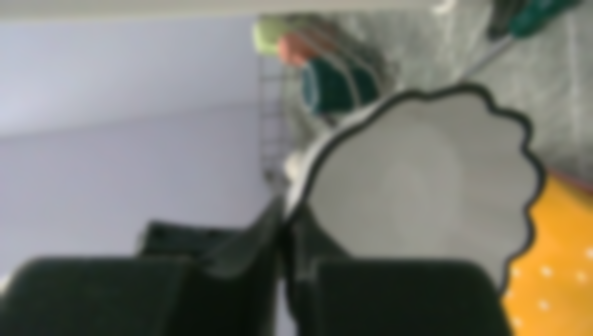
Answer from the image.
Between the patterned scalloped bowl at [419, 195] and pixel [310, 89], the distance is 28.9 centimetres.
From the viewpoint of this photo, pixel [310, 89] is 42.9 centimetres away.
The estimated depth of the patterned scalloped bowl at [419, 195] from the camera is 17.5 centimetres.
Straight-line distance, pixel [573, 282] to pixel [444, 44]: 23.9 centimetres.
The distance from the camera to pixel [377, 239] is 17.1 centimetres.
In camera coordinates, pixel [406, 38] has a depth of 36.9 centimetres.
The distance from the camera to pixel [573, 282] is 21.3 centimetres.
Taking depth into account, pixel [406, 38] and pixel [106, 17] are 31.9 centimetres apart.
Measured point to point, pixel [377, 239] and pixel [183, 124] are 85.3 centimetres apart.
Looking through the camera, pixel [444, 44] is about 31.7 centimetres away.
